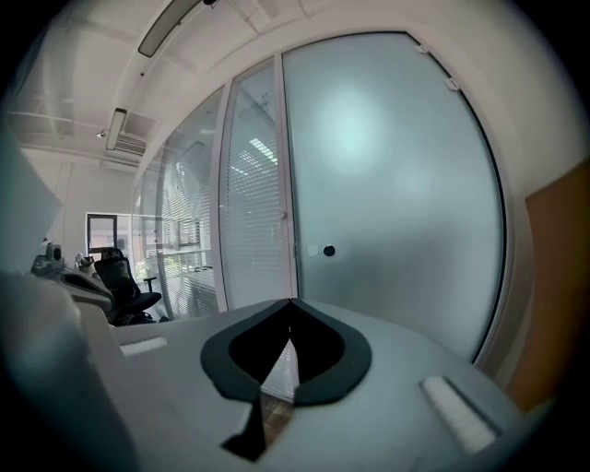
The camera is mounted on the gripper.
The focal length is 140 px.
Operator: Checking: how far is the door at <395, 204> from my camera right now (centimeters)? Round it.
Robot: About 38 cm from the camera.
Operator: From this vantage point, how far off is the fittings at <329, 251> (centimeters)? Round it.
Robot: It's 46 cm away.
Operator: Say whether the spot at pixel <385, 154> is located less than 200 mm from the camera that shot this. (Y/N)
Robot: N
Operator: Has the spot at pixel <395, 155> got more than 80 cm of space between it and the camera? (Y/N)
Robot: N
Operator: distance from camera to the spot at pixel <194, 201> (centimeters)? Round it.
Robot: I'd say 76 cm.
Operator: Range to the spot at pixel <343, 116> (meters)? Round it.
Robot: Around 0.44 m.
